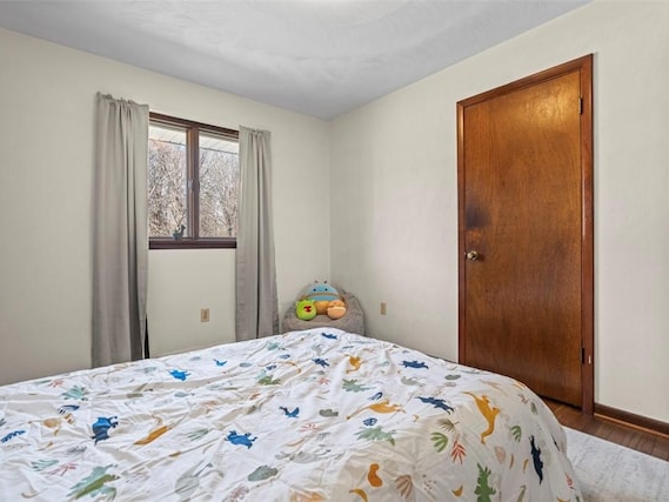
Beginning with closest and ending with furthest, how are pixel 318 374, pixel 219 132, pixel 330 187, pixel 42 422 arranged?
pixel 42 422, pixel 318 374, pixel 219 132, pixel 330 187

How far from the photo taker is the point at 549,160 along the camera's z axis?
229cm

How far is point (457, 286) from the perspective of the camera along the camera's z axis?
288 cm

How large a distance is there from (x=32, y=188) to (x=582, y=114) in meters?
3.61

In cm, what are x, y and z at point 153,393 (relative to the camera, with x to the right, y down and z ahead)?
(-63, 50, 131)

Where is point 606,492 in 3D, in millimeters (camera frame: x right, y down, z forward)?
(1110, 983, 1431)

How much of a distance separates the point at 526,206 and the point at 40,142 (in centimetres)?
337

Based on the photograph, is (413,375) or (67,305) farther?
(67,305)

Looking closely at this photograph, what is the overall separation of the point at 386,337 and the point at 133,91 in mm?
3044

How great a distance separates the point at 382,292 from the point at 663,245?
219 centimetres

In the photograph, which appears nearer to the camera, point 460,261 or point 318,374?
point 318,374

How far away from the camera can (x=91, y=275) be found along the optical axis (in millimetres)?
2781

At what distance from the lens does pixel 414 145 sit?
3228mm

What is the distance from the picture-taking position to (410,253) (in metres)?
3.29

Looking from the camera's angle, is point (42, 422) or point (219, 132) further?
point (219, 132)

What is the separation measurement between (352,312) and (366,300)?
0.24m

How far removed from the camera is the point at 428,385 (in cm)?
124

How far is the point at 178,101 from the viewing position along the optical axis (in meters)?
3.15

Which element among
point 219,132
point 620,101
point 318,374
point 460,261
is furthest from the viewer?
point 219,132

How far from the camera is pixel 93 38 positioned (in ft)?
8.38

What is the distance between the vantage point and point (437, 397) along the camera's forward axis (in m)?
1.12

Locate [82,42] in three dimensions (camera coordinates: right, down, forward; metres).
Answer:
(-1.75, -1.45, 2.62)

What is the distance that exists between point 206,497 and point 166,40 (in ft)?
9.25
